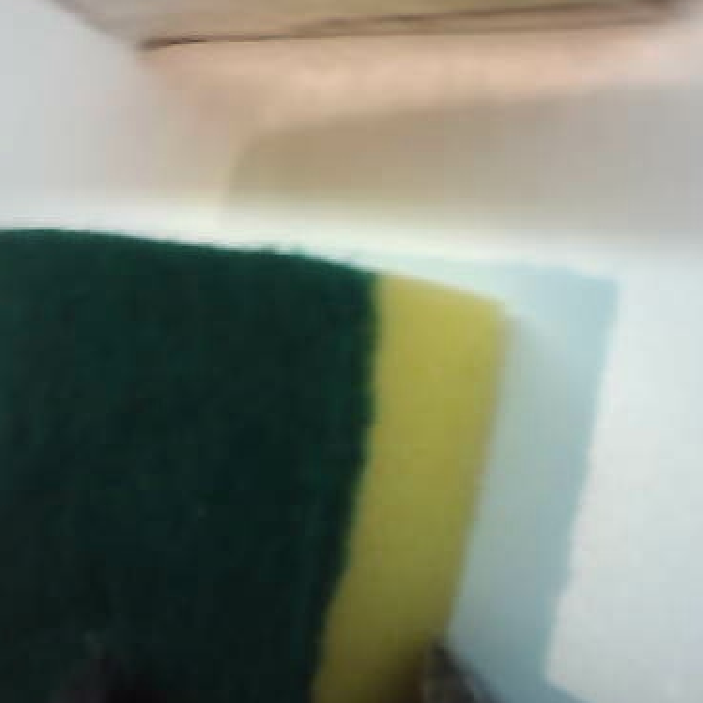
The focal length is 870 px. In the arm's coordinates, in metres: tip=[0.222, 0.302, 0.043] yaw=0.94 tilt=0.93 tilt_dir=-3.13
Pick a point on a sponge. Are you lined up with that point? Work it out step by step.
Sponge: at (181, 513)
Spot straight below the gripper: (280, 657)
Gap right in the picture ≈ -0.004 m
Gap up in the picture ≈ 0.016 m
Picture right, in the arm's axes = (cos(yaw), sin(yaw)) = (cos(0.94), sin(0.94)) = (0.590, 0.808)
Picture up, in the arm's axes = (-sin(yaw), cos(yaw)) = (-0.808, 0.590)
Move = gap right * picture right + gap up * picture up = -0.004 * (0.590, 0.808) + 0.016 * (-0.808, 0.590) = (-0.015, 0.006) m
Goal = tip + move = (0.222, 0.302) + (-0.015, 0.006) = (0.207, 0.308) m
Length of the move = sqrt((-0.015)^2 + 0.006^2) = 0.016 m
Lined up (within 0.02 m)? 0.016 < 0.02, so yes
